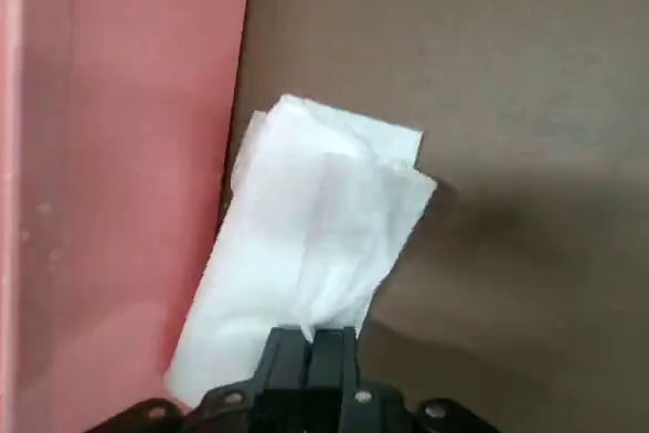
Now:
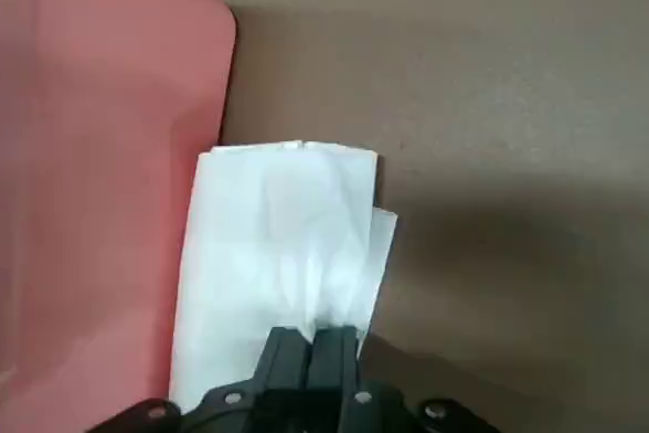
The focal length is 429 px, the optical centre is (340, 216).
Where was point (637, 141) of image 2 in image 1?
[644, 29]
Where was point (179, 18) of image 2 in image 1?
out of view
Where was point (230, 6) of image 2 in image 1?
out of view
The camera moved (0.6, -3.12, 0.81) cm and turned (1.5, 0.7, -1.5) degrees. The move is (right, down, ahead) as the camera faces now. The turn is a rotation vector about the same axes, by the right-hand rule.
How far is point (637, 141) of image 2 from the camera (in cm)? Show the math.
Same point in image 1: (644, 29)
Lens distortion: small
With the camera's turn undone = (644, 29) rotated by (-1.5, -0.7, 1.5) degrees = (638, 51)
Parallax in y = 51 - 141 = -90 px
Pixels from centre = 51 - 216 = -165 px
Depth = (focal length × move down - pixels from centre × move ahead) / parallax = (429 × (-3.12) - (-165) × 0.81) / (-90) = (-1338.48 - (-133.65)) / (-90) = -1204.83 / (-90) = 13.4 cm
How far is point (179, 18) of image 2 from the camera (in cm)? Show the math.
Same point in image 1: out of view, so can't triangulate
Depth by eye ≈ 14.6 cm
